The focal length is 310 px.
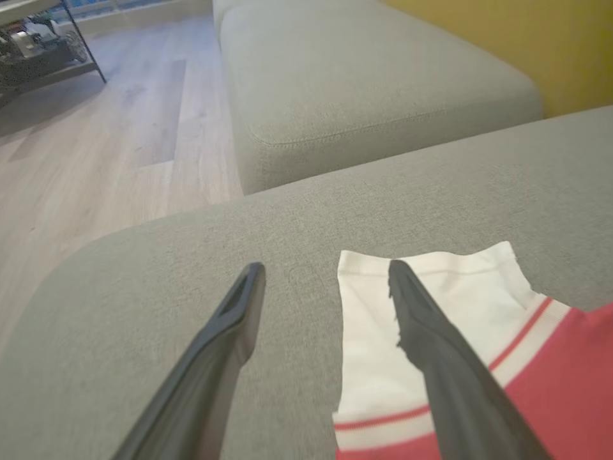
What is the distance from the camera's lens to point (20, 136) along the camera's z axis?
150.3 cm

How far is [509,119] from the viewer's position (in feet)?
1.744

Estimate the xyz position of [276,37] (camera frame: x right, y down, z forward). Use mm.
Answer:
(-75, -491, 814)

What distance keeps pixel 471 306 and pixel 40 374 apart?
1.044 feet

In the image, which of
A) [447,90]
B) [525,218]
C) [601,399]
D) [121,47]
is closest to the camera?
[601,399]

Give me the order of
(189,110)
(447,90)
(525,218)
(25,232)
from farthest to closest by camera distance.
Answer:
1. (189,110)
2. (25,232)
3. (447,90)
4. (525,218)

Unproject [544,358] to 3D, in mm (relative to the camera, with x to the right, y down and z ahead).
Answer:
(140, 75, 168)

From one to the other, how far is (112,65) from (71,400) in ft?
8.407

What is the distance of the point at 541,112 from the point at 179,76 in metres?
1.821

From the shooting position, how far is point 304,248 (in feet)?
0.884

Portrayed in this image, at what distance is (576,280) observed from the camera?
20.4 centimetres

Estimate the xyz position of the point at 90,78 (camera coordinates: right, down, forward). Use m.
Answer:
(-1.339, -0.938, 2.004)

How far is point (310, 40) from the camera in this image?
29.67 inches

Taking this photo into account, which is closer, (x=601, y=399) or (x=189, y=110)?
(x=601, y=399)

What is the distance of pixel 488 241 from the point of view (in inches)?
9.44

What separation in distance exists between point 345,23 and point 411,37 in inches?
8.72

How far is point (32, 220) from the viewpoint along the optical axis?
3.335 ft

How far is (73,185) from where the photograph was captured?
1129 mm

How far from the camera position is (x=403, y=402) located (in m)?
0.163

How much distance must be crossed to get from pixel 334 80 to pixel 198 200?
0.585 m

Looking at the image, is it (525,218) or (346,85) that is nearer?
(525,218)

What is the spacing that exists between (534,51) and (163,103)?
1.518m
